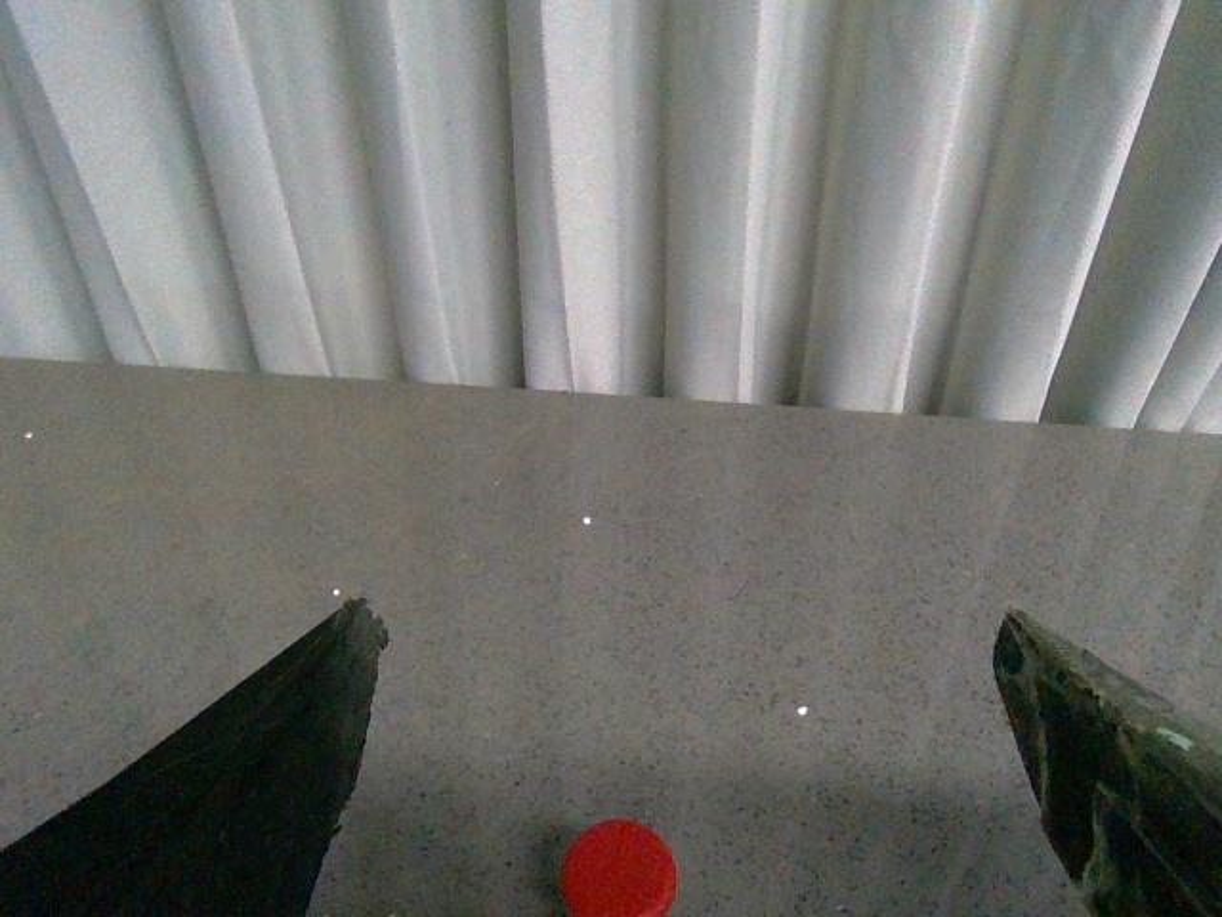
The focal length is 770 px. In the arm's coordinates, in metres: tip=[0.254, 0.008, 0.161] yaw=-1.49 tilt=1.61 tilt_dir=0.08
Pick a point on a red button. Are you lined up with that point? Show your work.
Red button: pixel (617, 872)
Going straight down, the gripper lands: below the image
Offset right in the image ≈ -0.003 m
Offset up in the image ≈ 0.075 m
Image right, in the arm's axes = (cos(yaw), sin(yaw)) = (cos(-1.49), sin(-1.49)) = (0.081, -0.997)
Image up, in the arm's axes = (-sin(yaw), cos(yaw)) = (0.997, 0.081)
Move = offset right × image right + offset up × image up = -0.003 × (0.081, -0.997) + 0.075 × (0.997, 0.081) = (0.075, 0.009) m
New position = tip + move = (0.254, 0.008) + (0.075, 0.009) = (0.329, 0.017) m
Distance to move = √(0.075² + 0.009²) = 0.076 m
Lined up (within 0.02 m)? 0.076 ≥ 0.02, so no
